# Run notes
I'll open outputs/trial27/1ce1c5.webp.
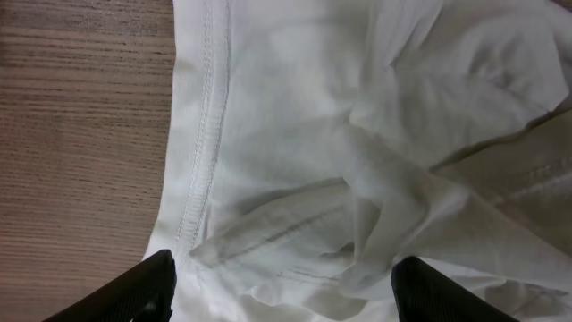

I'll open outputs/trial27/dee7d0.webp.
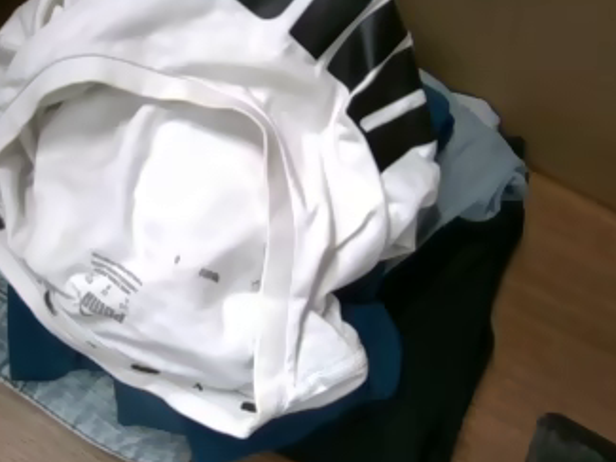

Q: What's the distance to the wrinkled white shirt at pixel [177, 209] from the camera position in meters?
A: 0.27 m.
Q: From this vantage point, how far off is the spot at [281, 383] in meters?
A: 0.27 m.
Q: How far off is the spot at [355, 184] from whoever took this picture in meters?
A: 0.29 m.
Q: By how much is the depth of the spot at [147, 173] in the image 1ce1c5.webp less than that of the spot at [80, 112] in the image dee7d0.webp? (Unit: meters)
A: 0.15 m.
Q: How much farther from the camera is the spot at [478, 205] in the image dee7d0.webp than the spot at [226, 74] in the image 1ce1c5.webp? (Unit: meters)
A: 0.25 m.
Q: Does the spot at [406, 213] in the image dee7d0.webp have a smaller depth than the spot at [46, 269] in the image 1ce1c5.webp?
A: No.
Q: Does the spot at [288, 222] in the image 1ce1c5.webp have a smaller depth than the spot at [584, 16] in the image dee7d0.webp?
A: Yes.
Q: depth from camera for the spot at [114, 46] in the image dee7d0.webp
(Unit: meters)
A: 0.26 m.
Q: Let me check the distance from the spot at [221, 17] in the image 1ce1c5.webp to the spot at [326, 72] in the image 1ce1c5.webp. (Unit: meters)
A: 0.04 m.
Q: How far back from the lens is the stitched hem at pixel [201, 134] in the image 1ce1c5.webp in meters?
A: 0.11 m.
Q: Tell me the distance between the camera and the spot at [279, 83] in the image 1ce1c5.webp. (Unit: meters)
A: 0.11 m.
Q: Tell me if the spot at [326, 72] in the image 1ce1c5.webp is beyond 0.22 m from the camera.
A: No.
